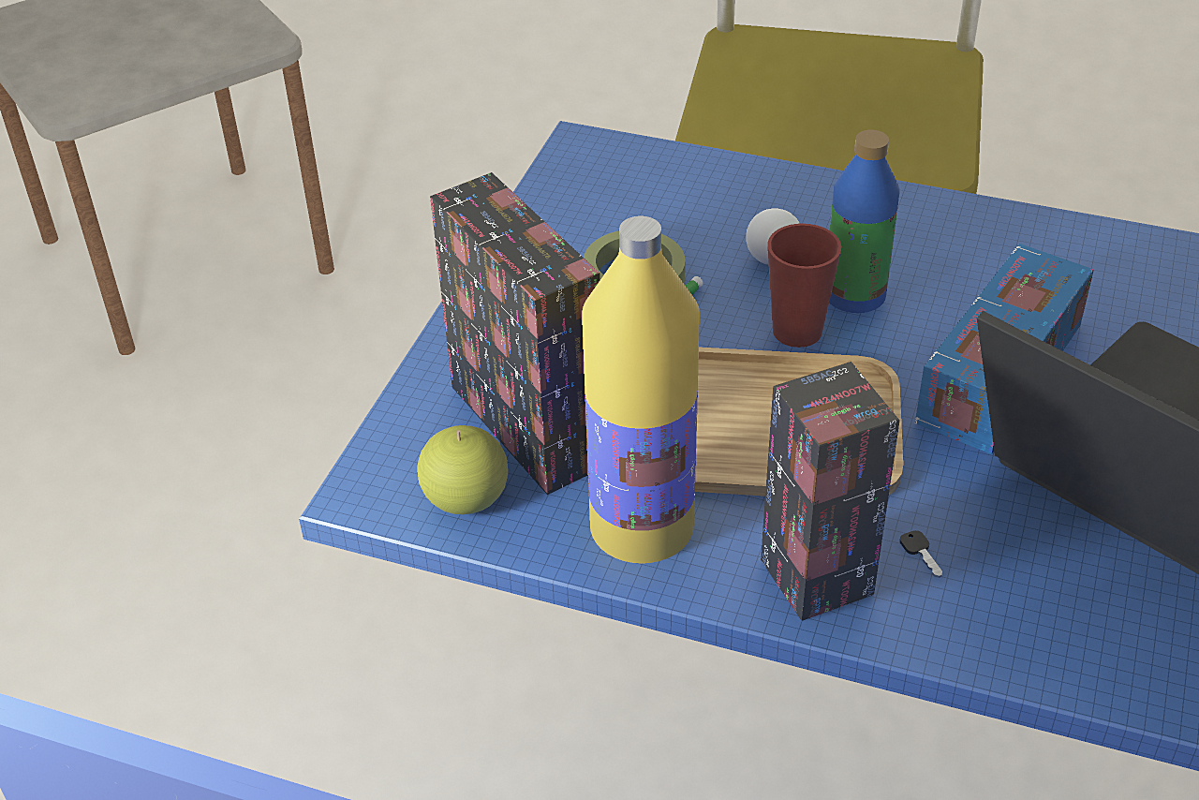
Behind the box at (827, 488), at a greater camera distance, sits point (1135, 369), by 0.9 feet.
The cup at (801, 284) lies at roughly 4.7 feet from the camera.
When point (580, 171) and the bottle at (641, 401) are compared by camera distance, the farther is point (580, 171).
